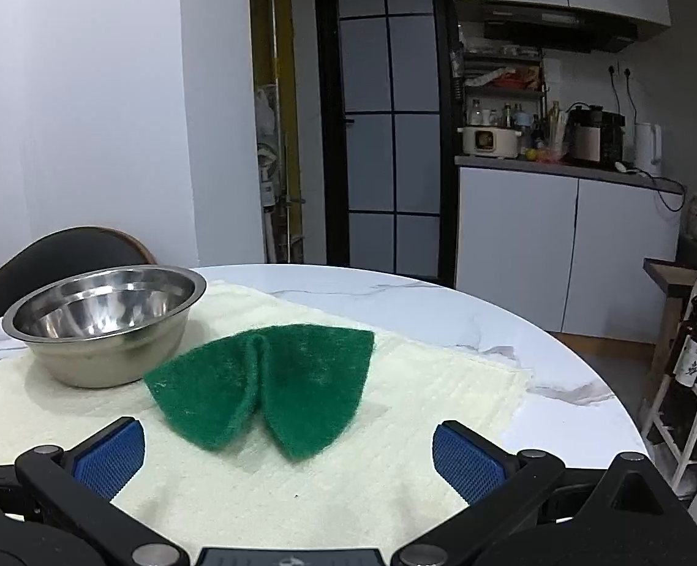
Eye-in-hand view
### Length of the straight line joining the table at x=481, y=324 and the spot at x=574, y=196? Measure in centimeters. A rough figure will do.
About 146 centimeters apart.

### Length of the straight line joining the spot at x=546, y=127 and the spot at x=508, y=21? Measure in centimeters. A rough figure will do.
About 49 centimeters apart.

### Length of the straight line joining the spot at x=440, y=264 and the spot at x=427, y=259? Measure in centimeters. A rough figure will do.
About 8 centimeters apart.

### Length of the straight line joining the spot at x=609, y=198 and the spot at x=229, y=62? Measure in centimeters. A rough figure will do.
About 143 centimeters apart.

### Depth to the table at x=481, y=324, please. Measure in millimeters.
363 millimeters or so.

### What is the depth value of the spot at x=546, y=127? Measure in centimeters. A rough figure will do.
I'd estimate 179 centimeters.

